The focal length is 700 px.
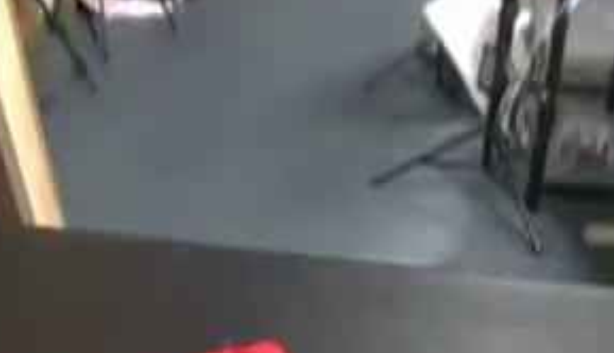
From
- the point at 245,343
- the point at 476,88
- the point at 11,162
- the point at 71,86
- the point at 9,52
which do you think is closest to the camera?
the point at 245,343

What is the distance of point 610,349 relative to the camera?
349 mm

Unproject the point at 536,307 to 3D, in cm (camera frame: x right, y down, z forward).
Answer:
(13.0, 7.3, 38.3)

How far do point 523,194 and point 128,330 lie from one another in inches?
81.46

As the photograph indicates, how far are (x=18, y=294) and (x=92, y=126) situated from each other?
8.570 feet

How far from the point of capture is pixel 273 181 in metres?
2.435

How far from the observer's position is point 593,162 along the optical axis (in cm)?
247.7

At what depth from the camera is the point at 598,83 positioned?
3.267m

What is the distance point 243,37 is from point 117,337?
3855mm

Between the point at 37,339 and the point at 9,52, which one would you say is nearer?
the point at 37,339

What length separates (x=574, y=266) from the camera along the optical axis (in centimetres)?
186.4

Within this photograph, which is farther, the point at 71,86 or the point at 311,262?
the point at 71,86

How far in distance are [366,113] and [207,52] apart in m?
1.208

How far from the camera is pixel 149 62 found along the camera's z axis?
3.673 m

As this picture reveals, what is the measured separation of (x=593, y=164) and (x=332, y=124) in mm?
1034

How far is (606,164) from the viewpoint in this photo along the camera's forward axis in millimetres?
2490

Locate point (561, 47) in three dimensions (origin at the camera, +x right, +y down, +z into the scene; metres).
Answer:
(0.693, -0.346, 1.900)

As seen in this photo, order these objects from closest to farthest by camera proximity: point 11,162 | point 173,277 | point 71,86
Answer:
point 173,277, point 11,162, point 71,86

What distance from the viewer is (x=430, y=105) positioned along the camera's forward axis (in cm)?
311.2

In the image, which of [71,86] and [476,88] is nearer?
[476,88]

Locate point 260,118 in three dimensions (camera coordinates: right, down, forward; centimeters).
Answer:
(-19.0, -23.7, 296.9)

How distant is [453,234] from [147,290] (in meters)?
1.738

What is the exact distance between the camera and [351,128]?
2856mm
